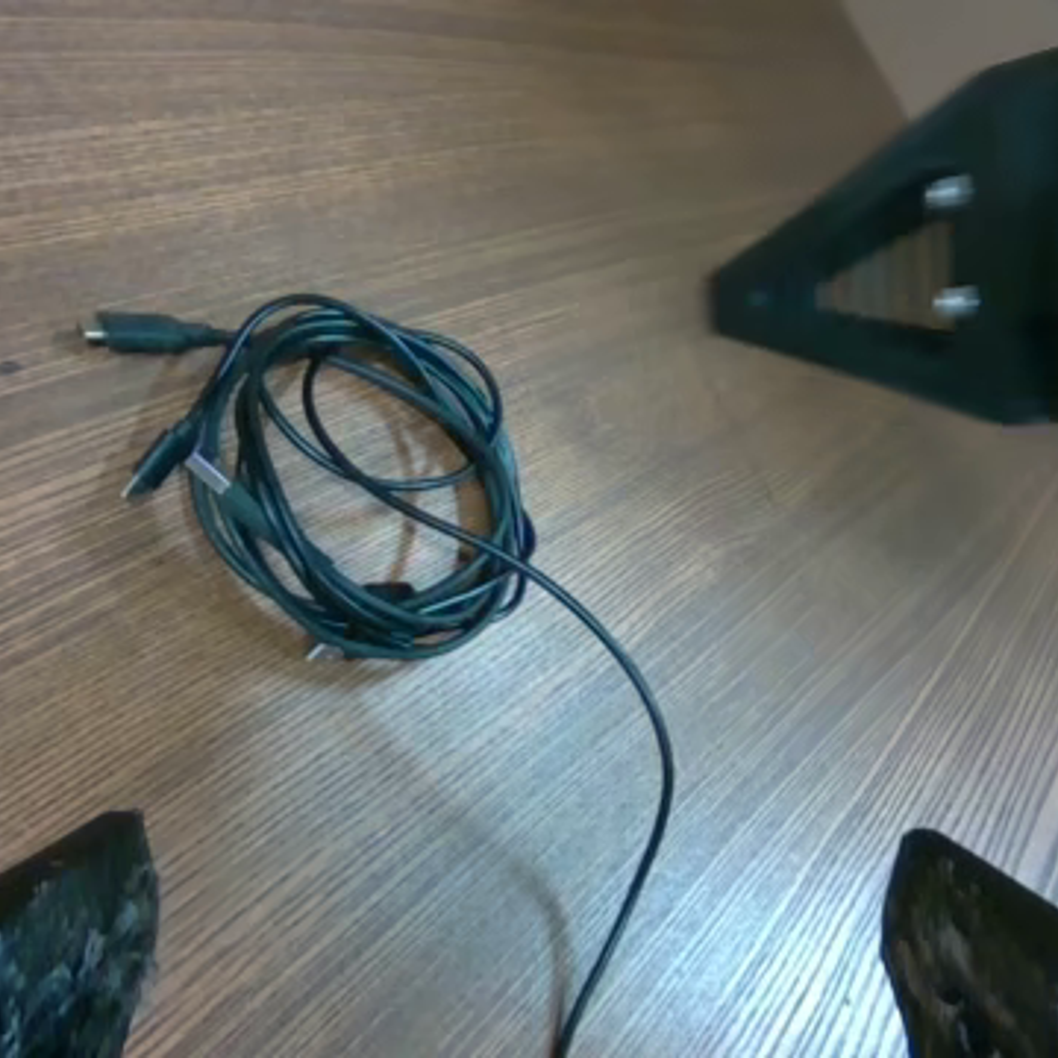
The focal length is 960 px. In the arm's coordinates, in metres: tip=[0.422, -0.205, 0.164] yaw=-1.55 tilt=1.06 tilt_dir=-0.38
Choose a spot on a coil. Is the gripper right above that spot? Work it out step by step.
Coil: pixel (357, 486)
Spot straight below the gripper: (96, 953)
Offset right in the image: about 0.053 m
Offset up in the image: about 0.146 m
Image right, in the arm's axes = (cos(yaw), sin(yaw)) = (cos(-1.55), sin(-1.55)) = (0.021, -1.000)
Image up, in the arm's axes = (-sin(yaw), cos(yaw)) = (1.000, 0.021)
Move = offset right * image right + offset up * image up = 0.053 * (0.021, -1.000) + 0.146 * (1.000, 0.021) = (0.147, -0.050) m
New position = tip + move = (0.422, -0.205) + (0.147, -0.050) = (0.569, -0.255) m
Length of the move = sqrt(0.147^2 + (-0.050)^2) = 0.155 m
Lined up (within 0.02 m)? 0.155 >= 0.02, so no
